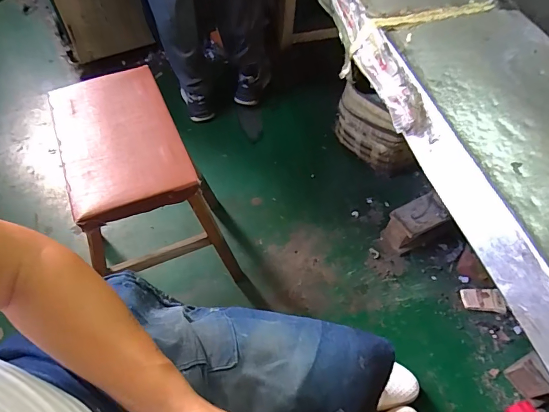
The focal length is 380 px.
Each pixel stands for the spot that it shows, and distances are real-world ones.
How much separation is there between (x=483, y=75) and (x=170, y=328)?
0.538 meters

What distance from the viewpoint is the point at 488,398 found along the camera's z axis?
37.85 inches

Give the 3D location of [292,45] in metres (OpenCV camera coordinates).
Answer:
(0.070, -0.724, 1.804)

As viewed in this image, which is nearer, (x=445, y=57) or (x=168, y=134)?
(x=445, y=57)

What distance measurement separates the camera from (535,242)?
39.8 centimetres

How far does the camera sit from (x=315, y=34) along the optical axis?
5.794 feet

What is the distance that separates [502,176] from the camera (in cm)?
45.3

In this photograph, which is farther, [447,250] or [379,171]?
[379,171]

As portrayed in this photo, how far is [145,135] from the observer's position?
0.739 metres

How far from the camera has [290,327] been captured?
1.671 ft

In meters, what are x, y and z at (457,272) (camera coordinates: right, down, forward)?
(0.530, 0.197, 1.164)

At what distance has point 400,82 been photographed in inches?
22.01

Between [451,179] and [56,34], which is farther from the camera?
[56,34]

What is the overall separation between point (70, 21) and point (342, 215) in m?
1.295

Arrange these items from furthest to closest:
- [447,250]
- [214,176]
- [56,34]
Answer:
1. [56,34]
2. [214,176]
3. [447,250]

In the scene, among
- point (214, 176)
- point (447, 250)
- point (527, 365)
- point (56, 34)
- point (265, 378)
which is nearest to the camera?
point (265, 378)

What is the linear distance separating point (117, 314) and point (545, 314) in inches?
15.88

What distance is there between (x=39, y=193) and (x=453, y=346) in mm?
1410

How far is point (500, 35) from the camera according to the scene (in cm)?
62.2

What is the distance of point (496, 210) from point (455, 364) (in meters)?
0.734

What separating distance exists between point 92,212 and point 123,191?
64 mm

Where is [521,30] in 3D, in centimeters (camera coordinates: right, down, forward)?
(36.5, -25.9, 63.2)

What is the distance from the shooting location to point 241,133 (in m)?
1.470
